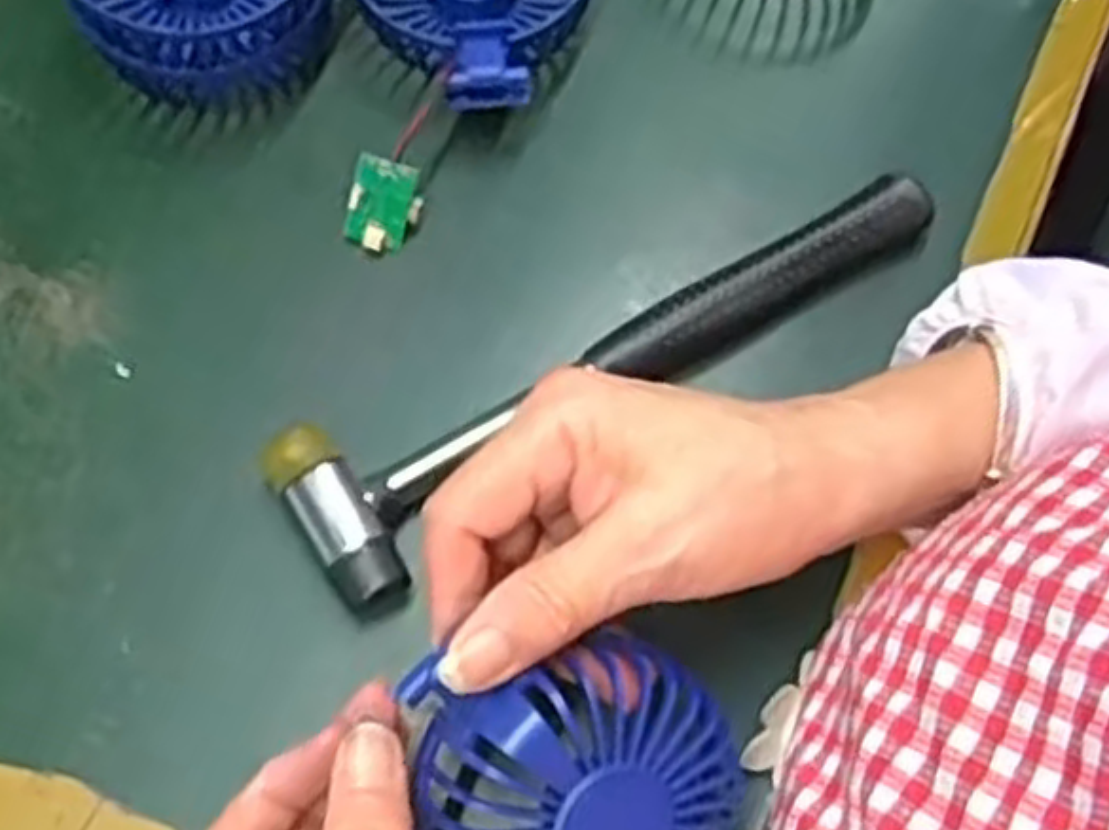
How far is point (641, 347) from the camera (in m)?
0.421
